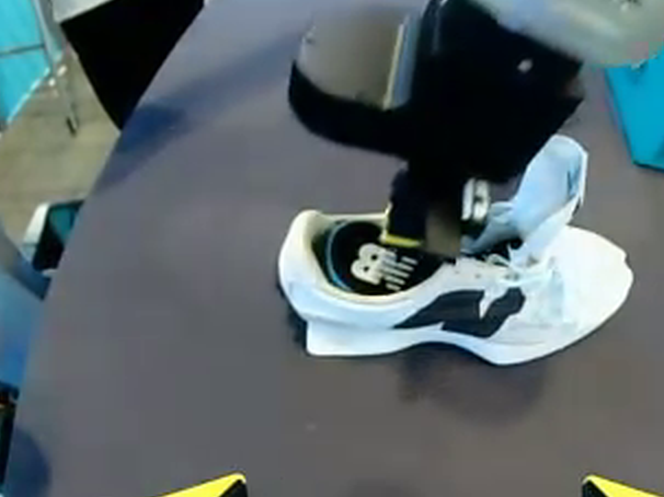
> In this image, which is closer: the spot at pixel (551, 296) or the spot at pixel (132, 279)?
the spot at pixel (551, 296)
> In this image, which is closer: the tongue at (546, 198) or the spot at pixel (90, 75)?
the tongue at (546, 198)
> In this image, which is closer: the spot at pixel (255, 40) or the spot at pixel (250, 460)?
the spot at pixel (250, 460)
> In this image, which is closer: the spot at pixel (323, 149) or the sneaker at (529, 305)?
the sneaker at (529, 305)
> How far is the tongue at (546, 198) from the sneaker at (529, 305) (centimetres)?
8.7 cm
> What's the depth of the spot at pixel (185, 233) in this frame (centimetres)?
45.8 cm
